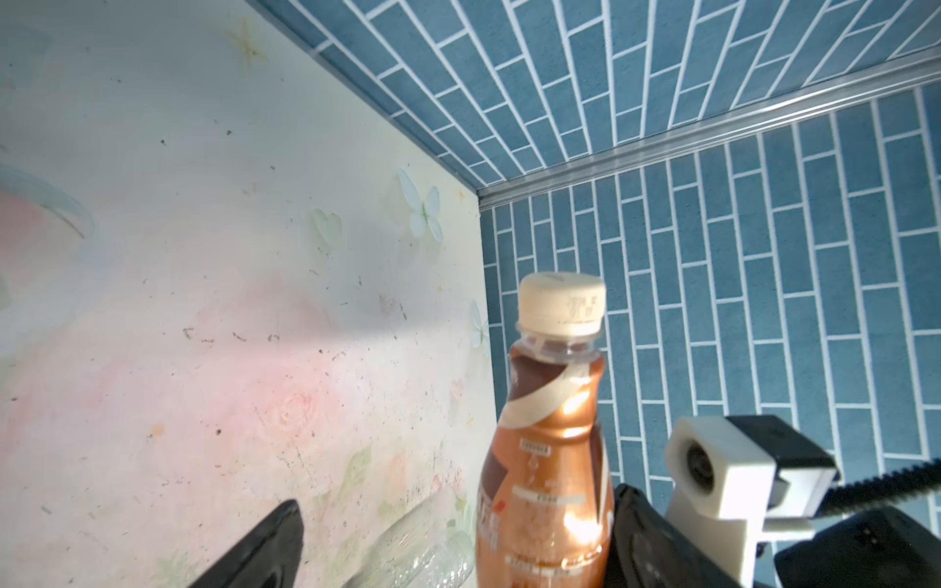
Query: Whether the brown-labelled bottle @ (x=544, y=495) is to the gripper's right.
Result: Yes.
